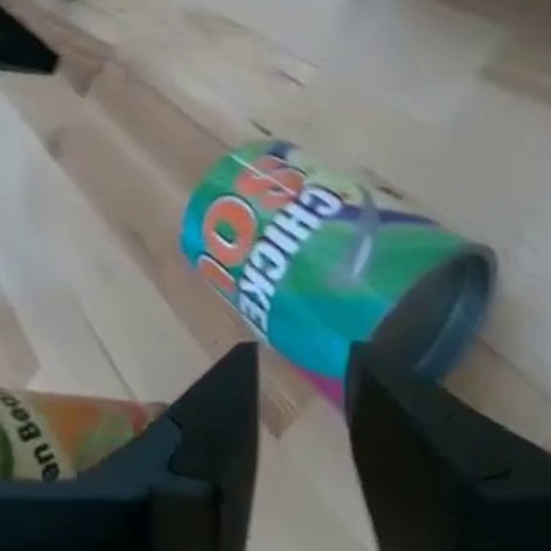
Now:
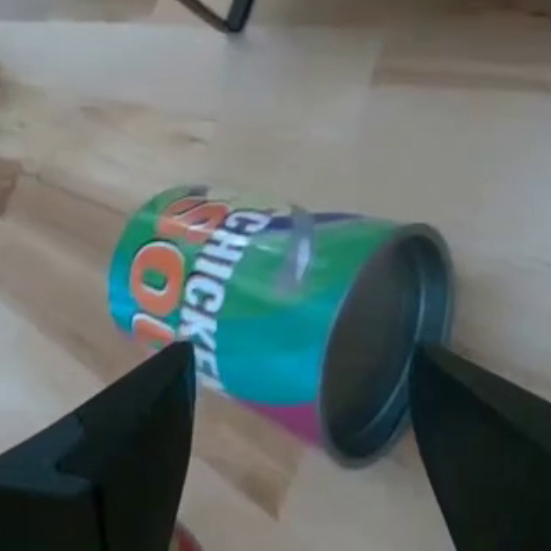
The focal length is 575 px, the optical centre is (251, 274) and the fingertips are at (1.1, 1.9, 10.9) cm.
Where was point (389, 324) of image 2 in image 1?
[421, 322]
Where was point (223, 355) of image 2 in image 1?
[274, 317]
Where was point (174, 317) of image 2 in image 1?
[237, 270]
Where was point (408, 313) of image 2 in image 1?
[441, 314]
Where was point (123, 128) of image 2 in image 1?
[223, 45]
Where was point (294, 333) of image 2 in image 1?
[341, 319]
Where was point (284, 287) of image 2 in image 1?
[341, 277]
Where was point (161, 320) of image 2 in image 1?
[225, 269]
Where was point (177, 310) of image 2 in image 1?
[241, 266]
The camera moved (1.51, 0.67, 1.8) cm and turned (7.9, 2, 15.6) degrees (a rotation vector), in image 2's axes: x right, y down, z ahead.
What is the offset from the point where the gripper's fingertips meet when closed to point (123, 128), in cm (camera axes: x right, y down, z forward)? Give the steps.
Same point in image 1: (223, 45)
Lens distortion: small
With the camera's turn undone = (223, 45) rotated by (-7.9, -2, -15.6) degrees = (157, 149)
Disparity in x = 157 - 123 = 34 px
Pixels from centre = 157 - 251 = -94 px
Depth = (focal length * move right - pixels from centre * move ahead) / disparity = (575 * 1.51 - (-94) * 1.8) / 34 = (868.25 - (-169.2)) / 34 = 1037.45 / 34 = 30.5 cm
Right of the camera = (x - centre x) * depth / focal length = (123 - 251) * 30.5 / 575 = -6.8 cm
Down from the camera = (y - centre y) * depth / focal length = (128 - 274) * 30.5 / 575 = -7.7 cm
From the fingertips = (right, down, depth) - fingertips = (-6.8, -7.7, 30.5) - (1.1, 1.9, 10.9) = (-7.9, -9.6, 19.6) cm
Would closing now pinch that exact spot? no
